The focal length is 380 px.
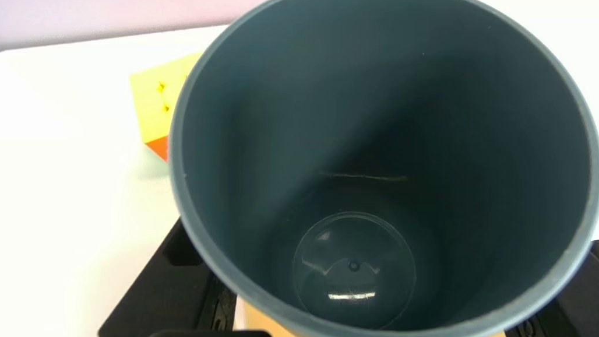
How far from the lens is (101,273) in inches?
10.76

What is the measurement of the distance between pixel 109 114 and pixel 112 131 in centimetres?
1.8

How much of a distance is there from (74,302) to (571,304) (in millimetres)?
294

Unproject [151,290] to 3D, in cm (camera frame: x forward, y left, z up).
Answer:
(8.6, 3.3, -2.7)

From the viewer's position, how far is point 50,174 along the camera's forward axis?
0.308 m

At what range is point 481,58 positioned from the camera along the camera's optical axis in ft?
0.318

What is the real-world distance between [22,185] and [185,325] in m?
0.301

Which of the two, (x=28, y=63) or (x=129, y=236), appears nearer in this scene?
(x=129, y=236)

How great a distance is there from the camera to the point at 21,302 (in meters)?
0.273

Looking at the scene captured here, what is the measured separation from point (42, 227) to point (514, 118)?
1.057 ft

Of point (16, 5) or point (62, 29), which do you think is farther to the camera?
point (62, 29)

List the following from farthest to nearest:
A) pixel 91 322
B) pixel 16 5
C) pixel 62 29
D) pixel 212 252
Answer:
1. pixel 62 29
2. pixel 16 5
3. pixel 91 322
4. pixel 212 252

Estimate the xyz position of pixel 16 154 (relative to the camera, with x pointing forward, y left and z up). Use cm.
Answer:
(31.9, 23.1, 1.1)

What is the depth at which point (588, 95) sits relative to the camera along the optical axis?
11.17 inches

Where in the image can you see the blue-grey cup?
[385, 166]

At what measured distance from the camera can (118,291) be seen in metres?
0.268

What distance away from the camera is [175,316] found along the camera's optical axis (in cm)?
8.0

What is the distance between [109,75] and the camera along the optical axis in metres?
0.339
